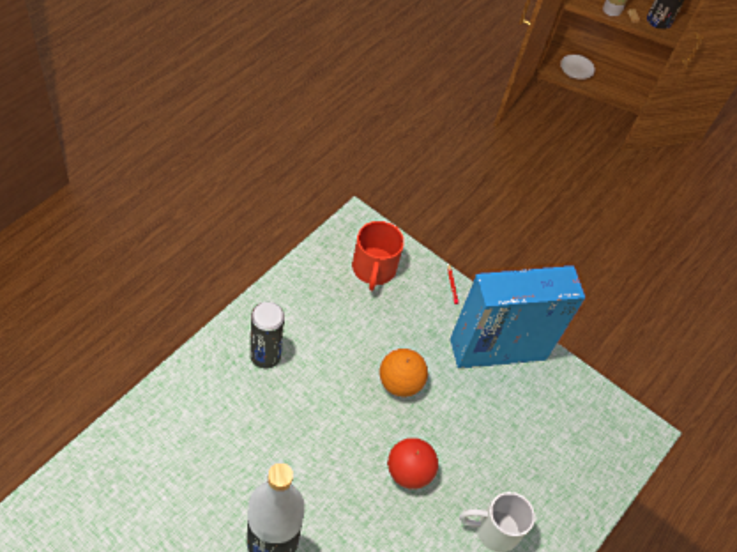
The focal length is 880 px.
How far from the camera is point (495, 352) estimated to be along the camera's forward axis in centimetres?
149.4

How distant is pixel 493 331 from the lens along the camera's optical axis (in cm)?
143.0

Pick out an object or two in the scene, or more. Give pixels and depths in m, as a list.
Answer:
- bottle (274, 522): 1.114 m
- mug (377, 245): 1.632 m
- can (265, 335): 1.377 m

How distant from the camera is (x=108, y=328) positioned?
2.368 metres

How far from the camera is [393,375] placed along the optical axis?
1.425 metres

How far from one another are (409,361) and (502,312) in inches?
6.73

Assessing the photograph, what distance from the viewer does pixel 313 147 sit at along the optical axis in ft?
9.296

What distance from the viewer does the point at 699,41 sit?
8.489 feet

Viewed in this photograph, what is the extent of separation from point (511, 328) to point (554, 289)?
0.308 ft

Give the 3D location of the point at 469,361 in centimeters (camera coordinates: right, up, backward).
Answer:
(17.1, -14.6, -150.4)

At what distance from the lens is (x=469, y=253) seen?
8.763ft

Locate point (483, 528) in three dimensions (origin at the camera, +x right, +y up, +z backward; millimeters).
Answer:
(174, -382, -1329)

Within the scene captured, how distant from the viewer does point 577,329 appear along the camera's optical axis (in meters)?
2.565
